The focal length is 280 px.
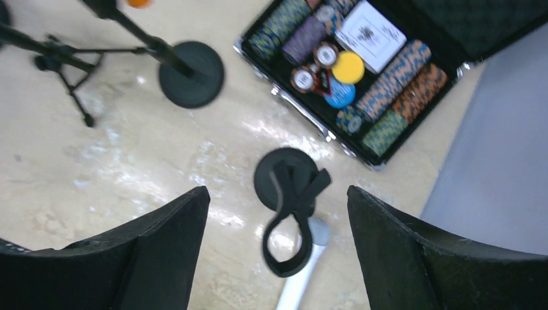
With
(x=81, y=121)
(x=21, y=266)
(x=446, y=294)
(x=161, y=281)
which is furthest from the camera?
(x=81, y=121)

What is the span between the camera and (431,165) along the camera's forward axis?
1.554 feet

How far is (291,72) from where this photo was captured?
0.444 m

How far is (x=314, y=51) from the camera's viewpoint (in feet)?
1.428

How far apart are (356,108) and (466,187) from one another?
21.3cm

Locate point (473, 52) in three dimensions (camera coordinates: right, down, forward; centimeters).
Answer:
(29.1, -15.9, 41.6)

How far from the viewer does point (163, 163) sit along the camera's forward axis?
473 millimetres

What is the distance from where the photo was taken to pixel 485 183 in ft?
1.324

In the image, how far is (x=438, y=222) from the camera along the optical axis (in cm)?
46.3

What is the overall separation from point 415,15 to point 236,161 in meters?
0.361

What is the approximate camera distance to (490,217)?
1.219ft

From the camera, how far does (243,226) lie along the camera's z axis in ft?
1.570

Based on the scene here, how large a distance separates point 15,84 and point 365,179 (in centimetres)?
61.0

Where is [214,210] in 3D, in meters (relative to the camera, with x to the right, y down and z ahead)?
(-0.109, 0.087, 0.477)

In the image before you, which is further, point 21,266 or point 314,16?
point 314,16

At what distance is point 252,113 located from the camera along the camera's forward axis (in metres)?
0.469

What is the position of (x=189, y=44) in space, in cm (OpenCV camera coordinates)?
(-14.6, -18.6, 45.2)

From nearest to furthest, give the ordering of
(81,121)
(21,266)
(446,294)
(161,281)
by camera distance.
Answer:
(21,266) → (446,294) → (161,281) → (81,121)

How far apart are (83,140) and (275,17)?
0.377 m

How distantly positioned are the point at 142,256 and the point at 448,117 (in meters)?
0.517

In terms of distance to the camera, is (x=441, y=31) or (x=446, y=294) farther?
(x=441, y=31)

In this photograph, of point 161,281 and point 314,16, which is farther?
point 314,16

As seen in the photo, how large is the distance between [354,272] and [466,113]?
0.331 metres
